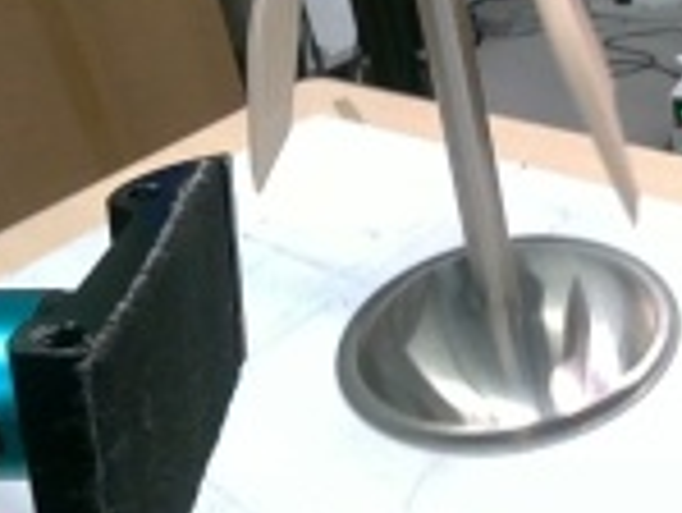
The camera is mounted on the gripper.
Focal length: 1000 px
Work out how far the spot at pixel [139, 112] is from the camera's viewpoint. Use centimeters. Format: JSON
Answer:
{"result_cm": 215.9}
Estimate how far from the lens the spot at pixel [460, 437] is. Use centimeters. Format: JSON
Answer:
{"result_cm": 38.2}
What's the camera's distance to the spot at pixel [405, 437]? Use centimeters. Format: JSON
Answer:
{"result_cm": 39.3}
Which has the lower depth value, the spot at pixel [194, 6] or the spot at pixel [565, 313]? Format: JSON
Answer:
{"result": "spot at pixel [565, 313]"}
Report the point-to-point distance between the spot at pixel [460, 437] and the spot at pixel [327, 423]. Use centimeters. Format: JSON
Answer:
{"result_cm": 5.9}
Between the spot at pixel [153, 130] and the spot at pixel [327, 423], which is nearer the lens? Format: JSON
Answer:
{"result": "spot at pixel [327, 423]"}
